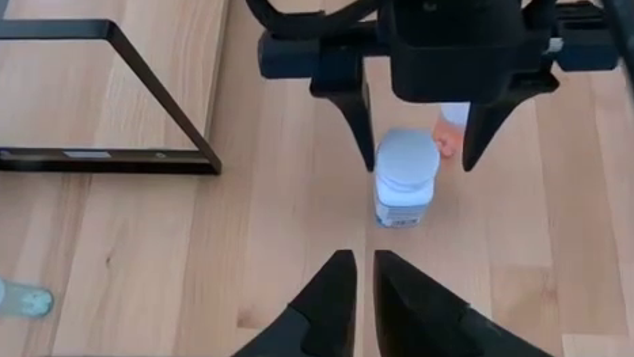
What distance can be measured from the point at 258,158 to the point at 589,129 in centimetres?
27.7

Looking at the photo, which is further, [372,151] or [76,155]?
[76,155]

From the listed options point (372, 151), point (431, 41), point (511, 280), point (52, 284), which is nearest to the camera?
point (431, 41)

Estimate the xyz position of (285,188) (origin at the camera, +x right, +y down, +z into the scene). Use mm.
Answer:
(-25, 8, 363)

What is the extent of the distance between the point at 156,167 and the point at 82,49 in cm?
11.9

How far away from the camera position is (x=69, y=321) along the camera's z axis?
0.337 meters

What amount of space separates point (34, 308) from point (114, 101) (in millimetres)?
171

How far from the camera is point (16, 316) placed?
34.1 cm

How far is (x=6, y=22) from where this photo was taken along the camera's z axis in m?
0.212

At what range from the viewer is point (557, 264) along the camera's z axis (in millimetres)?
324

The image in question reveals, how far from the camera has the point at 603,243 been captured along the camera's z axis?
1.072 ft

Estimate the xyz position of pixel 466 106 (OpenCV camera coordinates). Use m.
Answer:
(0.102, -0.049, 0.300)

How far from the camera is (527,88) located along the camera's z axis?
0.227 meters

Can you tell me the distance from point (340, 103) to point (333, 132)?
13.1cm

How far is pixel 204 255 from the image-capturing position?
1.139 feet

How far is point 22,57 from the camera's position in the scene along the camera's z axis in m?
0.379

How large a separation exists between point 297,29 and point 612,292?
0.955 ft

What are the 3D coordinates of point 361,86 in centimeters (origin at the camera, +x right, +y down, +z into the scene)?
(2.4, -4.9, 23.8)

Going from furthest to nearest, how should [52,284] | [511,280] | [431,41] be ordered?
[52,284], [511,280], [431,41]

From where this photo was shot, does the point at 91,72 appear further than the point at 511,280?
Yes

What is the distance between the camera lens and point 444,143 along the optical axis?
0.361 meters

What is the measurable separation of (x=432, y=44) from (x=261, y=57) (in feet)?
0.312

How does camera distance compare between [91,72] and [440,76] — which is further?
[91,72]
